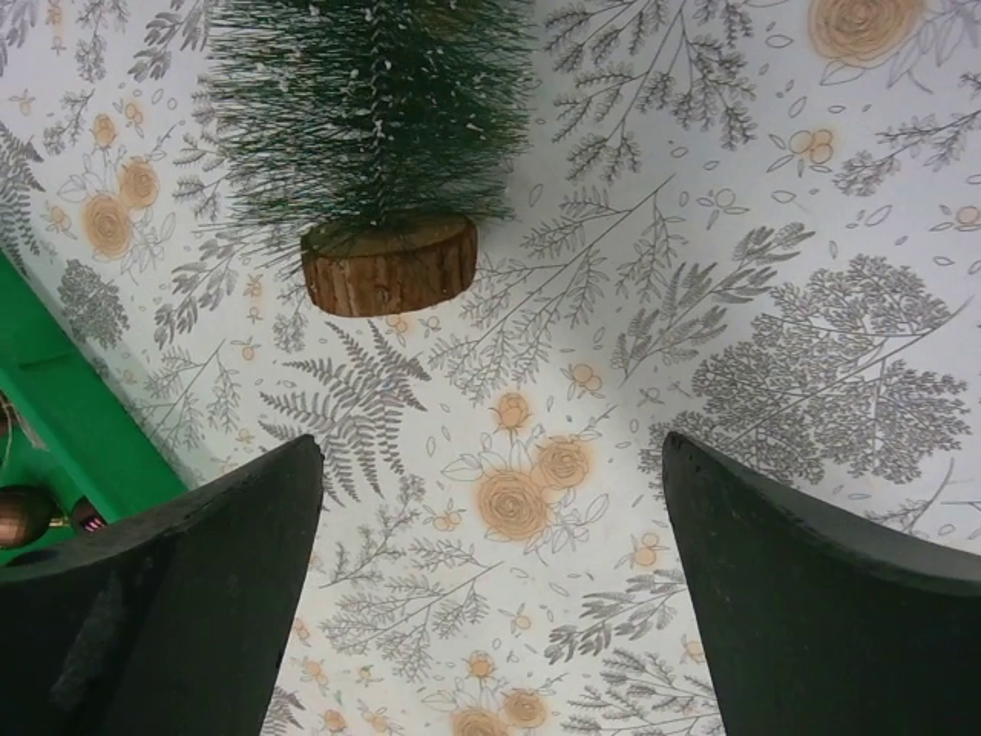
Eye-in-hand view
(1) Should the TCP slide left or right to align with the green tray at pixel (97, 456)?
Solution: It's left for the green tray at pixel (97, 456).
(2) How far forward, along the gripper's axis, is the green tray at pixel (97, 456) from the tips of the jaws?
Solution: 12.5 cm along the approach axis.
